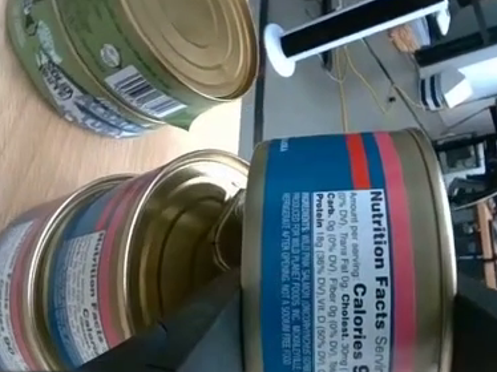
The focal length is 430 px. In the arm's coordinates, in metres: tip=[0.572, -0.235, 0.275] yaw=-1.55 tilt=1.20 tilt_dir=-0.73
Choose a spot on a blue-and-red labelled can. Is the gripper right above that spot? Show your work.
Blue-and-red labelled can: pixel (346, 278)
Where the gripper would land: (46, 315)
Gap right in the image ≈ -0.018 m (as if seen from straight overhead; perspective puts the point's pixel right of the landing spot)
Gap up in the image ≈ -0.004 m
Image right, in the arm's axes = (cos(yaw), sin(yaw)) = (cos(-1.55), sin(-1.55)) = (0.021, -1.000)
Image up, in the arm's axes = (-sin(yaw), cos(yaw)) = (1.000, 0.021)
Move = gap right · image right + gap up · image up = -0.018 · (0.021, -1.000) + (-0.004) · (1.000, 0.021) = (-0.004, 0.018) m
New position = tip + move = (0.572, -0.235) + (-0.004, 0.018) = (0.568, -0.217) m
Length of the move = √((-0.004)² + 0.018²) = 0.018 m
Lined up (within 0.02 m)? 0.018 < 0.02, so yes
